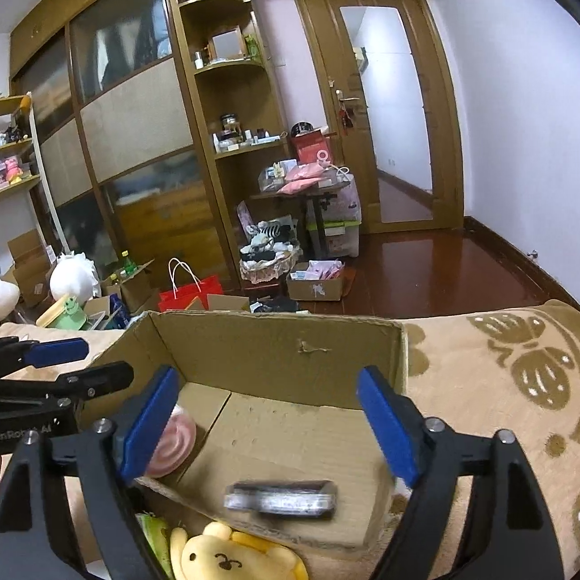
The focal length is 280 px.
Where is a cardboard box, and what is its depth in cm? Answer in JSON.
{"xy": [303, 290], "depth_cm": 118.1}
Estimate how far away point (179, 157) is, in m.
1.215
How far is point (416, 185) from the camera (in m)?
1.580
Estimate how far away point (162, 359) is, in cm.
28.5
